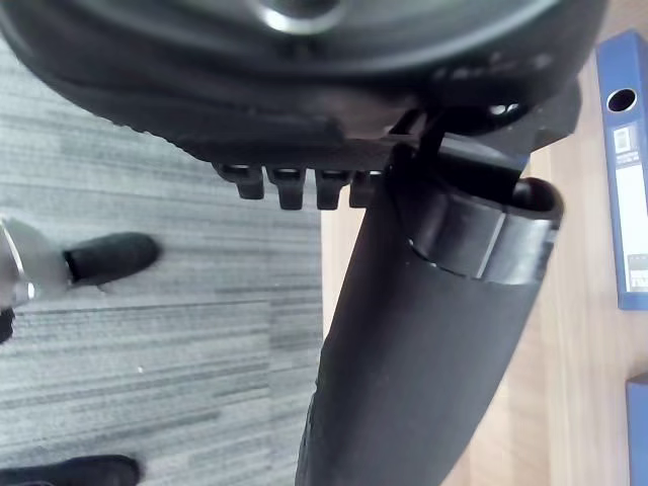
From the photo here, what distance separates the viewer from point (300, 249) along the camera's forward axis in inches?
25.62

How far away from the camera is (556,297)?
0.879ft

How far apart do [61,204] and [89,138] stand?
0.378 feet

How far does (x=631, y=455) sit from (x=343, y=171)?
43.7 cm

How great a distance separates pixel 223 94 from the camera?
44 millimetres

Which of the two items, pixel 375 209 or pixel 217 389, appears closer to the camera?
pixel 375 209

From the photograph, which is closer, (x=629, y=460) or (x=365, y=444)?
(x=365, y=444)

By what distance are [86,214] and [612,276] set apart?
70.8cm

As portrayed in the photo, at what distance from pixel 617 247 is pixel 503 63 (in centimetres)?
39.7

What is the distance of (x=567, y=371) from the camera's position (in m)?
0.26

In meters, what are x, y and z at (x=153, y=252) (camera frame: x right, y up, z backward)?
(-0.311, 0.011, -0.516)

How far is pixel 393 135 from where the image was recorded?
0.196 ft

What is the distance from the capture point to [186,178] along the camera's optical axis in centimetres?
55.4

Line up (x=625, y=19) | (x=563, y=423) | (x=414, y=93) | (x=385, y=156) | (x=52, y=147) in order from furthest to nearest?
(x=52, y=147), (x=625, y=19), (x=563, y=423), (x=385, y=156), (x=414, y=93)

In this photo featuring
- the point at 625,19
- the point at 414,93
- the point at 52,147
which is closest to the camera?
the point at 414,93

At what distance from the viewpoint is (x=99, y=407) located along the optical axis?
0.47 meters

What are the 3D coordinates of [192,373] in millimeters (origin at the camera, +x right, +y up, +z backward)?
(-254, -202, -539)

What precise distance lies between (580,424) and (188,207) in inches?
24.01

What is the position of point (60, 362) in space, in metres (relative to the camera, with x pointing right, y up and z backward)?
(-0.416, -0.156, -0.456)

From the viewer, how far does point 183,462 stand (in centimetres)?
52.2

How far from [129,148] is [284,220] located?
0.29 meters

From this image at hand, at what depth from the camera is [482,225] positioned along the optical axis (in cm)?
4.3

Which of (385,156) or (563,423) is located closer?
(385,156)
